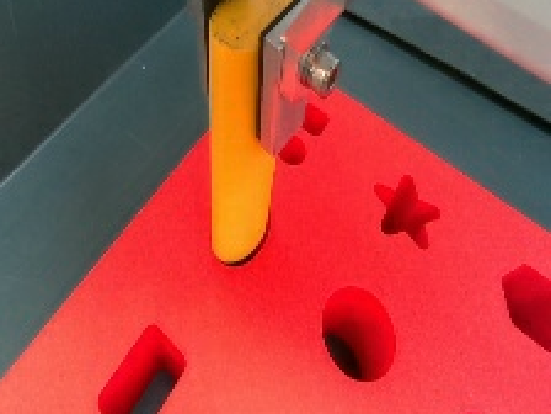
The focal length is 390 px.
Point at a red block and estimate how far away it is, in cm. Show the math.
Position in the image: (345, 358)
Edges: (70, 295), (542, 295)
Span in the image = 542 - 70 = 472 px
Real span ≈ 24.7 cm
Depth = focal length * real span / span in the image = 390 * 24.7 / 472 = 20.4 cm
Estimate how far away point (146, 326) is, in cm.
17.8
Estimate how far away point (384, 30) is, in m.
0.363
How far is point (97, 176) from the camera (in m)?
0.277
